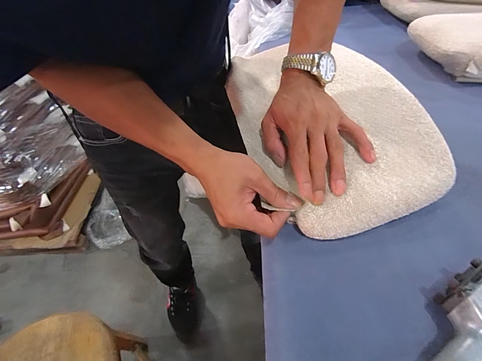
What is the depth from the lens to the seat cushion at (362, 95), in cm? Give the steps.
Edge pixels: (284, 44), (361, 233)
Physical span across the view ≈ 29.8 cm
Apparent span = √((361 − 284)² + (233 − 44)²) = 204 px
Focal length ≈ 270 px
Distance from the camera = focal length × physical span ÷ apparent span = 270 × 29.8 ÷ 204 = 39.4 cm
